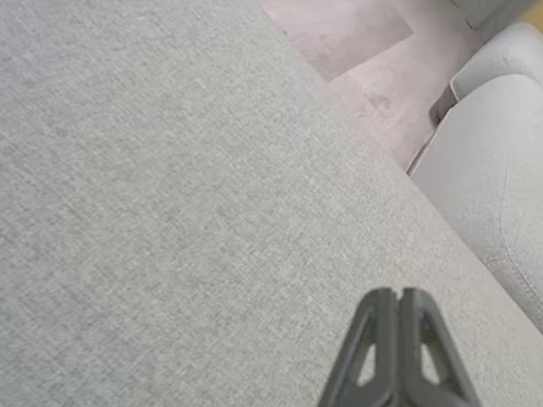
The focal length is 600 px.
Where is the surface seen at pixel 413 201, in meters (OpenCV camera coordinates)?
(0.094, -0.002, 0.390)

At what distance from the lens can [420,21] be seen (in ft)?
8.01

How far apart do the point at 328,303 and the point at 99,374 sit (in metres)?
0.10

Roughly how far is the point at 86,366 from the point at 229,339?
4.8 cm

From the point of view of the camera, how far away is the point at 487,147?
35.41 inches

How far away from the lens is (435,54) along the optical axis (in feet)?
7.73

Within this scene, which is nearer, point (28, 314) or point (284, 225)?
point (28, 314)

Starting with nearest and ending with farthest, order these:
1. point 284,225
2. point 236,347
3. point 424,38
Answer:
point 236,347 < point 284,225 < point 424,38

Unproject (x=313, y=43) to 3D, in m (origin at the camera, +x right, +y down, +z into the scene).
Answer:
(0.105, -0.384, 1.484)

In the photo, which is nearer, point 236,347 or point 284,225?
point 236,347

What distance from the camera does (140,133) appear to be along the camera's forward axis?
0.758 ft

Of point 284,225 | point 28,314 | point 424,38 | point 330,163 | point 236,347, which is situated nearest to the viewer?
point 28,314

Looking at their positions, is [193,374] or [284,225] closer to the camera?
[193,374]

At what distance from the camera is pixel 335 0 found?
1.79 m

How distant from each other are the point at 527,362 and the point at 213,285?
238mm

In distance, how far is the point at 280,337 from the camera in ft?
0.69

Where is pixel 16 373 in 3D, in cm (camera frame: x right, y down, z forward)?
(-5.9, 4.0, 15.1)

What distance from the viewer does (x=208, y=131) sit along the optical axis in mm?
260

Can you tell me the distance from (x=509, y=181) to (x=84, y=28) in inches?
24.65

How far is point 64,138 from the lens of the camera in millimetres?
206

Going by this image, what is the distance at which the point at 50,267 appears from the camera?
6.83 inches

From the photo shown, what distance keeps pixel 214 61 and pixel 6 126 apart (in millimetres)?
129

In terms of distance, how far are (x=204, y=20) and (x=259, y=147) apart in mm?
91
